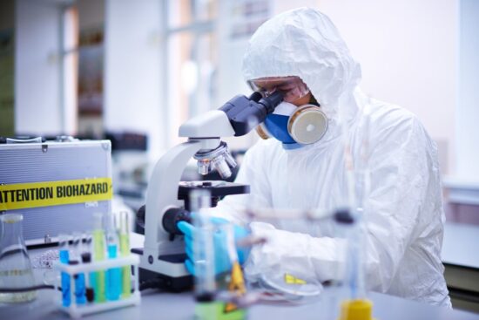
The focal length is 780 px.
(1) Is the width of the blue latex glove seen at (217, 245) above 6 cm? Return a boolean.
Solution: True
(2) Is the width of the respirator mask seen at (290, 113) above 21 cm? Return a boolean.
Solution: False
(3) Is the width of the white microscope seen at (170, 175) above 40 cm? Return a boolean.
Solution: False
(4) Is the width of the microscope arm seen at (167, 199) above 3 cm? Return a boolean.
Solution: True
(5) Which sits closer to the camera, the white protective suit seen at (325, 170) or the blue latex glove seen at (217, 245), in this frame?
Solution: Should be the blue latex glove.
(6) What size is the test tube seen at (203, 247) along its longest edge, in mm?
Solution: I'd say 176 mm.
